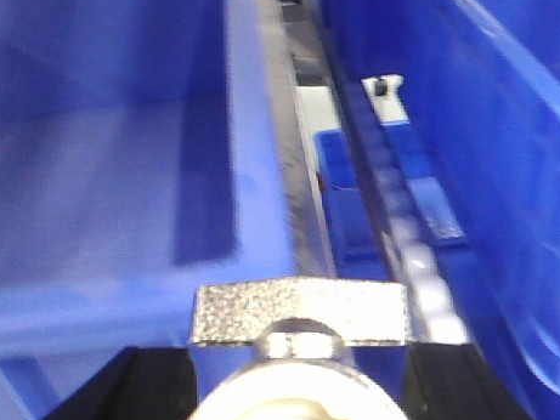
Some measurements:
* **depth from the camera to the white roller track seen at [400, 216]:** 19.2 inches
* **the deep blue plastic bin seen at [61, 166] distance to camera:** 22.4 inches
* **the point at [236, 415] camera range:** 3.6 inches
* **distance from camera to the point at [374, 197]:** 20.6 inches
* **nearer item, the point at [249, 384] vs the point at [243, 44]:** the point at [249, 384]
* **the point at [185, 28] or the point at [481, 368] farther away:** the point at [185, 28]
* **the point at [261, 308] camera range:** 4.5 inches
